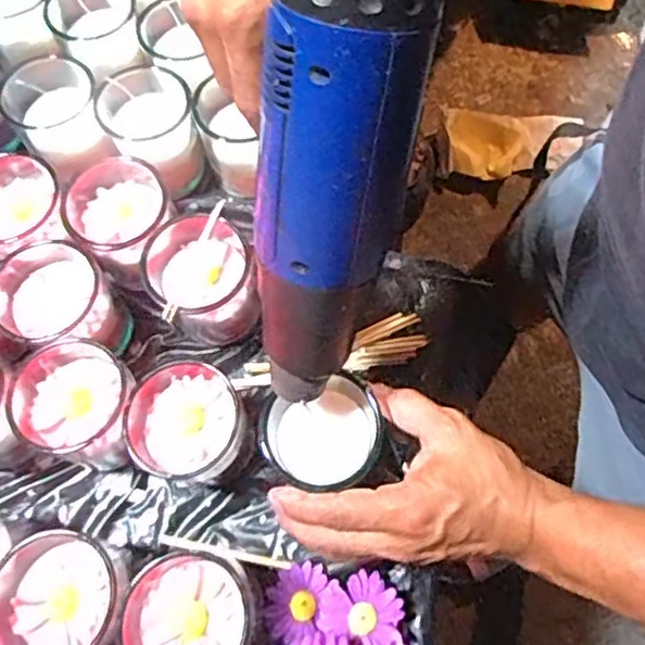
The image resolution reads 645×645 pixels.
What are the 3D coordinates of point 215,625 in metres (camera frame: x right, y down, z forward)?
(-0.060, 0.169, 0.413)

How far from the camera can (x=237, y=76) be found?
12.34 inches

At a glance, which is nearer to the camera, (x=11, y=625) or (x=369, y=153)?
(x=369, y=153)

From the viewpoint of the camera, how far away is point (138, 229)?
513 mm

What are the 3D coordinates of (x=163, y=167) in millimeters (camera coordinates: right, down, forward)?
(-124, -123, 527)

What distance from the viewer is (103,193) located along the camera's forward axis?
0.50m

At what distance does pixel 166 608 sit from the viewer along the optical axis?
1.366 feet

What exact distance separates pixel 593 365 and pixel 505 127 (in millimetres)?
982

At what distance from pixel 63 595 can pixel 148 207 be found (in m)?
0.26

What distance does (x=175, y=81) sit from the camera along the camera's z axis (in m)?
0.52

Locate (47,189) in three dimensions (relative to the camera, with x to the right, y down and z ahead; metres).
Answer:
(-0.204, -0.101, 0.505)

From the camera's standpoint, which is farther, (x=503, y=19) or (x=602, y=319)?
(x=503, y=19)

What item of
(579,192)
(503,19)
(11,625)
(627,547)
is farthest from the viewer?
(503,19)

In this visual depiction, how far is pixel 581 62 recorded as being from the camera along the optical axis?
1.46 meters

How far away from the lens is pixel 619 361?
473 millimetres

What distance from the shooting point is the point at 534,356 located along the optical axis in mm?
1259

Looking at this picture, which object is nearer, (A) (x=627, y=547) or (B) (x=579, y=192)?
(A) (x=627, y=547)

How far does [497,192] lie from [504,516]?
1028 millimetres

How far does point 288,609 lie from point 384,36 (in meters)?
0.37

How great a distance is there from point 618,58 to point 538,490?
1.36m

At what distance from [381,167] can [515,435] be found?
105.0 cm

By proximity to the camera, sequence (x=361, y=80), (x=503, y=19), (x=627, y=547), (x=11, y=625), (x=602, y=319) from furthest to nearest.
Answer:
(x=503, y=19) → (x=602, y=319) → (x=11, y=625) → (x=627, y=547) → (x=361, y=80)

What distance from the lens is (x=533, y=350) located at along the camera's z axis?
1259 mm
